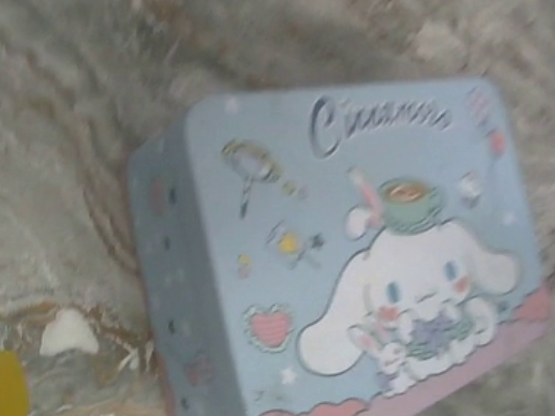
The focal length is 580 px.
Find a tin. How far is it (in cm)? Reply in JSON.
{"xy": [339, 257], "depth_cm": 21.1}
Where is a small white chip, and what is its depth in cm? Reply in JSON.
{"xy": [68, 331], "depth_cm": 22.3}
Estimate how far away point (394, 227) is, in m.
0.23
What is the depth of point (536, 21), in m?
0.47
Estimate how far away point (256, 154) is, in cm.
20.0
